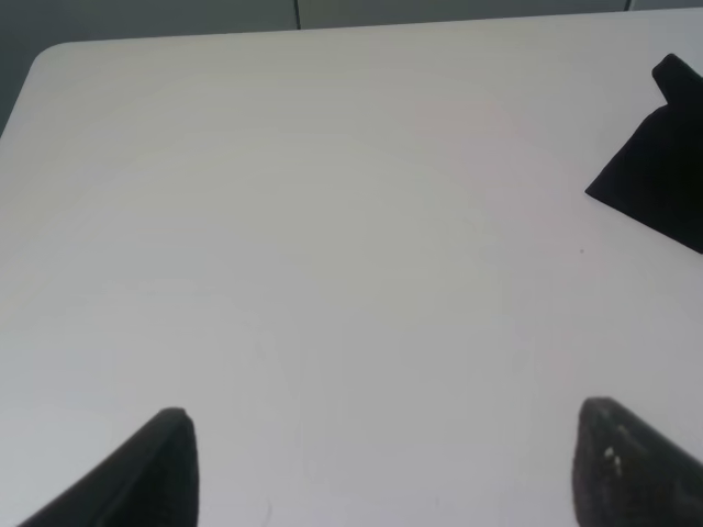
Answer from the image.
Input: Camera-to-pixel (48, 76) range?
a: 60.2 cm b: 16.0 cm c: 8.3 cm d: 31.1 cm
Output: a
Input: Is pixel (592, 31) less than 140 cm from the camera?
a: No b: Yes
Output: b
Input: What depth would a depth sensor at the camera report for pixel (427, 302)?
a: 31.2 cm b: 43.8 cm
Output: b
